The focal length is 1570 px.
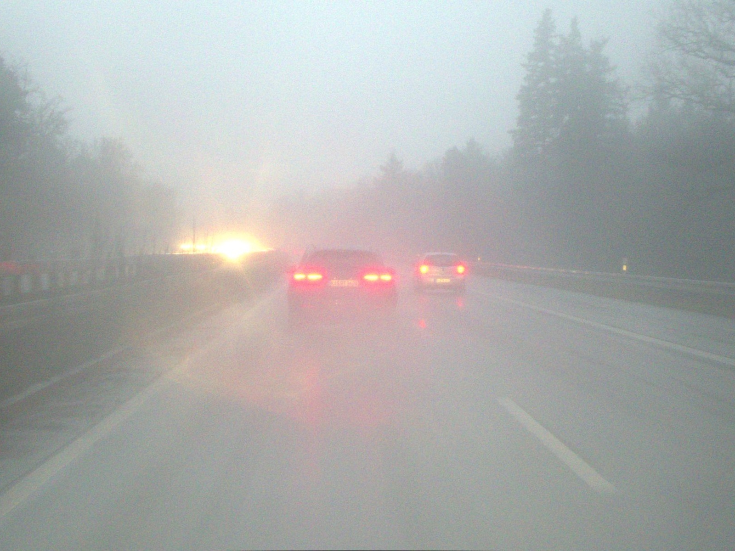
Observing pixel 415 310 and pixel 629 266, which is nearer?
pixel 415 310

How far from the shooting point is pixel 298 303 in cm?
2504

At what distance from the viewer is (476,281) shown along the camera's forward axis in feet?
171

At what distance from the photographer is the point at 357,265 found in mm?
25289

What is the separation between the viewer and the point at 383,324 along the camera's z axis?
82.8ft

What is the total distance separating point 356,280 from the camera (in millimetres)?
25312

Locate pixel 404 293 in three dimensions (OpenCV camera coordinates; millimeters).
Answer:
(601, 291, 25307)

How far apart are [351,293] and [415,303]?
1.05 m

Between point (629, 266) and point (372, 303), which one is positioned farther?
point (629, 266)

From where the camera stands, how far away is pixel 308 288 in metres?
25.3

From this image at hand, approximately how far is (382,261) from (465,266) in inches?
1065

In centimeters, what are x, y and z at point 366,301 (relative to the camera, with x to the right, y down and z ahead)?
(-2, 42, 2528)

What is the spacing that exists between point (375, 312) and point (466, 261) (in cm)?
2715

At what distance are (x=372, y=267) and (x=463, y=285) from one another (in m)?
26.9

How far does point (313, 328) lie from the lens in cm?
2519

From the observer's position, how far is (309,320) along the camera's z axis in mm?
25263

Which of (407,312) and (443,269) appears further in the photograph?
(443,269)

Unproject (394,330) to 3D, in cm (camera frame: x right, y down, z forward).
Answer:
(43, 88, 2530)

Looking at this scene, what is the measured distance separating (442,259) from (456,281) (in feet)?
2.88

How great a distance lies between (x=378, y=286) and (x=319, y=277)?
95 centimetres

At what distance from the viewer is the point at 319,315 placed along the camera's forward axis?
25.2 meters
